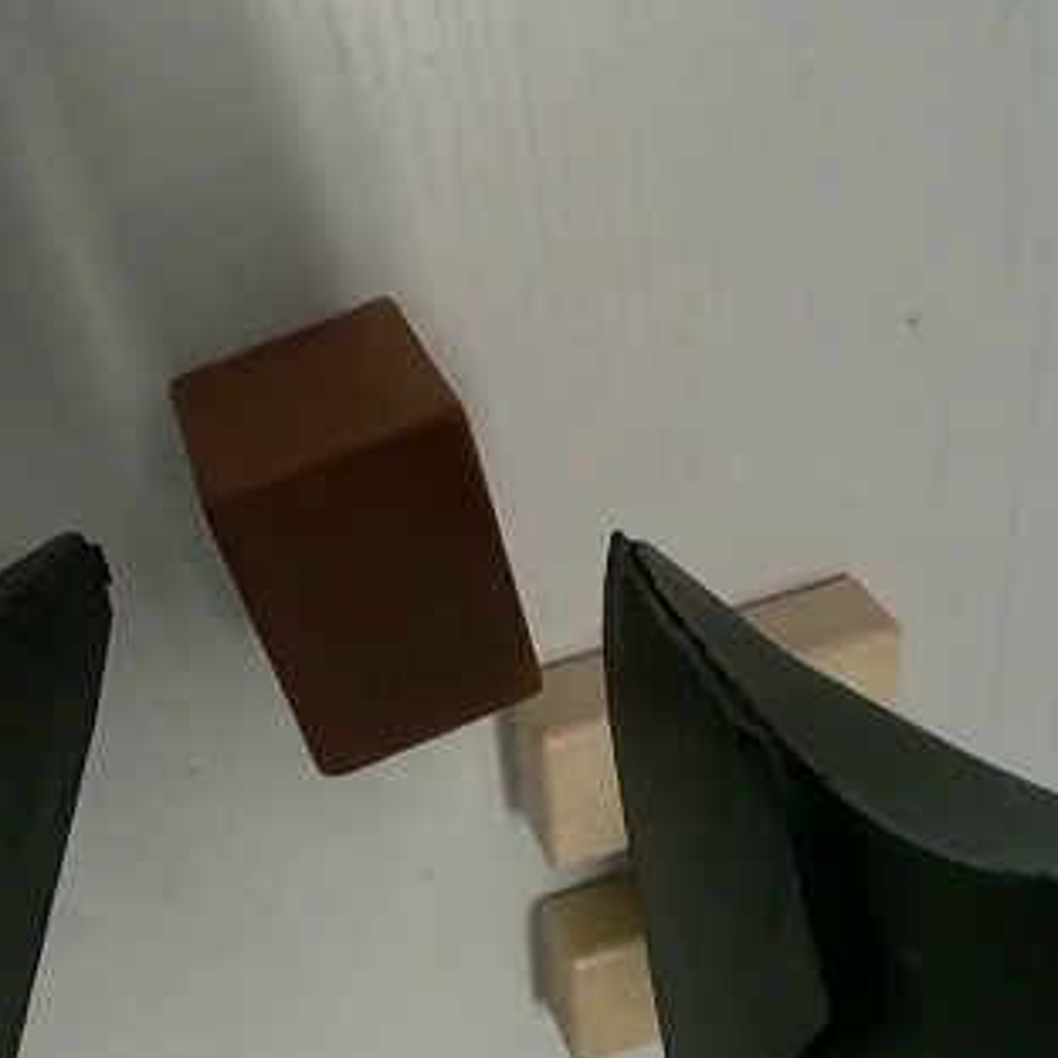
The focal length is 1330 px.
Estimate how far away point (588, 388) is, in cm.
17.9
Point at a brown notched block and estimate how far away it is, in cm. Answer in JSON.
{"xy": [327, 442], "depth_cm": 14.0}
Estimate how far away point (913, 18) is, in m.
0.166
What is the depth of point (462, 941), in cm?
23.0
